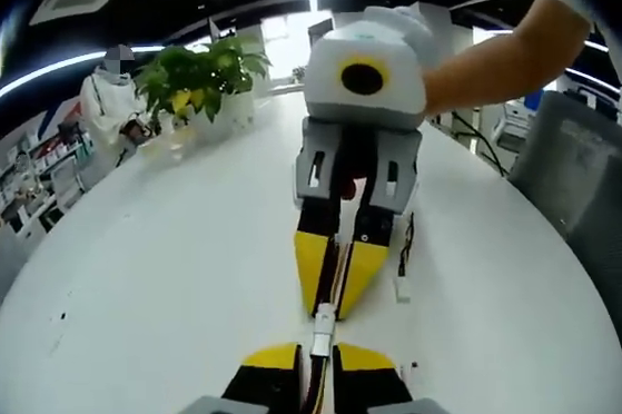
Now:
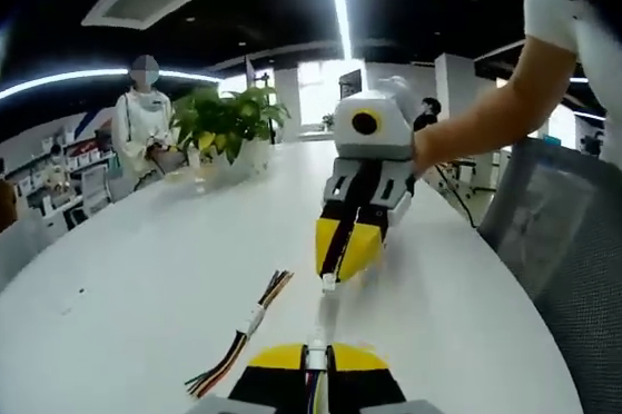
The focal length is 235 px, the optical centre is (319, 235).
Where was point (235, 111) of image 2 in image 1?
[210, 64]
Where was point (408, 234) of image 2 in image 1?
[446, 184]
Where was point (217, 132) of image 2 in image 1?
[193, 89]
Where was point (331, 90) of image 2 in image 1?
[299, 42]
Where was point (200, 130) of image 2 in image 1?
[172, 90]
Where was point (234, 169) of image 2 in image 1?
[214, 128]
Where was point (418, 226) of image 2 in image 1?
[451, 175]
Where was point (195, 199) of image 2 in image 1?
[173, 170]
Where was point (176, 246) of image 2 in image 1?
[165, 230]
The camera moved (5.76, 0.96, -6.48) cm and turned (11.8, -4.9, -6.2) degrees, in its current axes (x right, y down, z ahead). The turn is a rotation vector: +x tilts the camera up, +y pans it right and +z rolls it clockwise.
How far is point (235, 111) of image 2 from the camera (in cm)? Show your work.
In image 1: (210, 64)
Lens distortion: too large to triangulate
Depth ≈ 57.2 cm
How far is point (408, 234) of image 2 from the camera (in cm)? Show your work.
In image 1: (446, 184)
Lens distortion: too large to triangulate
Depth ≈ 31.1 cm
